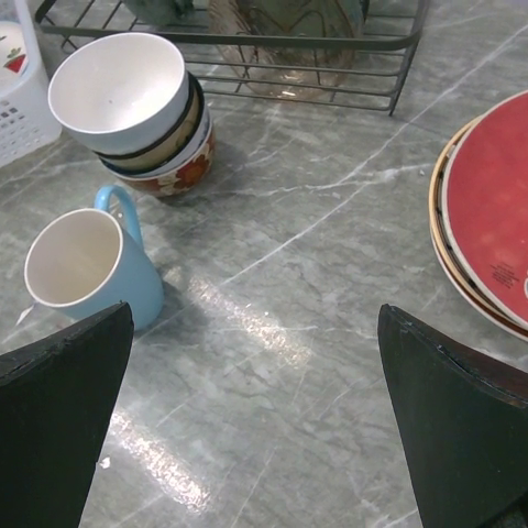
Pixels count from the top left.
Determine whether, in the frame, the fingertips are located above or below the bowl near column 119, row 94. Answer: below
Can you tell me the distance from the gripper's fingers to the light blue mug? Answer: 27.4 centimeters
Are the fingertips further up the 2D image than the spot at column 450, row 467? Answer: yes
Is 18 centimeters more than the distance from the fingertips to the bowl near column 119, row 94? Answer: no
